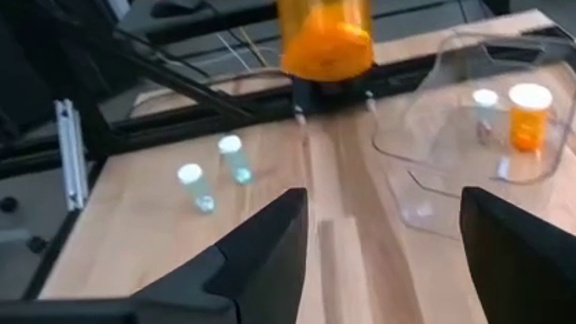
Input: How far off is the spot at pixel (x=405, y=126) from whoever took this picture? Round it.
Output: approximately 0.59 meters
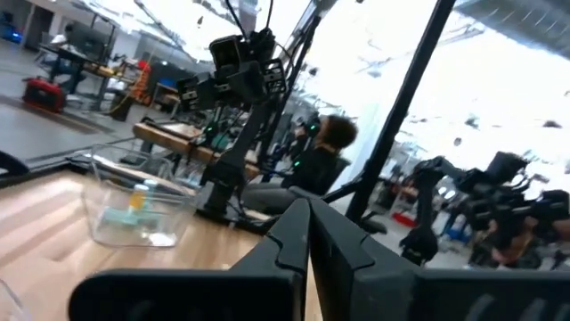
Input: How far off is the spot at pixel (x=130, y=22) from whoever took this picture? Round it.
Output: approximately 4.84 meters
